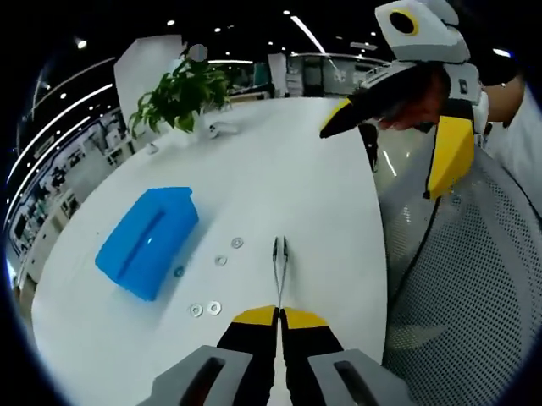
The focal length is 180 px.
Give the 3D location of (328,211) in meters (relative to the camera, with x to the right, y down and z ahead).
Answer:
(0.068, -0.011, 0.251)

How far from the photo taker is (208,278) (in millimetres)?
190

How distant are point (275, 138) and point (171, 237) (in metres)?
0.402

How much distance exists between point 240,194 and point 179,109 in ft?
1.356

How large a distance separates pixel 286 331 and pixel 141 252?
267 mm

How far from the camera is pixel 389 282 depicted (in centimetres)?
16.9

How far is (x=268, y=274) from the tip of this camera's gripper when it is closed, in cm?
7.6

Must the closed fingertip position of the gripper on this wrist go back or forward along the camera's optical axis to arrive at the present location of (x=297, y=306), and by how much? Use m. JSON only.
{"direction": "forward", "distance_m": 0.045}

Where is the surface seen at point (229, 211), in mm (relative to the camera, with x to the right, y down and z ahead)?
(-79, -12, 271)

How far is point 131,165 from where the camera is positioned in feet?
1.916

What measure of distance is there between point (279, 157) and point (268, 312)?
348mm

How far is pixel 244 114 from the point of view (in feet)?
2.743

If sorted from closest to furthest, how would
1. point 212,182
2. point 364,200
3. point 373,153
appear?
point 364,200, point 212,182, point 373,153

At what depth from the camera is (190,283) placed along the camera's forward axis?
0.609 ft

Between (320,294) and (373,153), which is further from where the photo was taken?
(373,153)

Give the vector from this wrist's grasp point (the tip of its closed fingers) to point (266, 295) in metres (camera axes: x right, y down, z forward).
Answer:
(-0.018, 0.021, 0.057)

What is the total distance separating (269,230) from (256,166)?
0.613 ft

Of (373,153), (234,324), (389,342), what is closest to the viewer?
(234,324)

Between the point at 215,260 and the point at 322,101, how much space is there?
1.266 m

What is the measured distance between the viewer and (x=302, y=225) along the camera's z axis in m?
0.235

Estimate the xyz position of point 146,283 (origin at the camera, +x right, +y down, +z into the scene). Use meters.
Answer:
(-0.160, 0.078, 0.159)

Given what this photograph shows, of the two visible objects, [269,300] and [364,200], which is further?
[364,200]

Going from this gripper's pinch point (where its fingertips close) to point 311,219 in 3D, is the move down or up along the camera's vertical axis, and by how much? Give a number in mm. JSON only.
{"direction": "up", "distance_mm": 57}

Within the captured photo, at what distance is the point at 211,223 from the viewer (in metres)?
0.255

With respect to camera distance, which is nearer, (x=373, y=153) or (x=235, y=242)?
(x=235, y=242)

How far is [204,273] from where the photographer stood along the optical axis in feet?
0.640

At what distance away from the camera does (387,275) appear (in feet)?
0.567
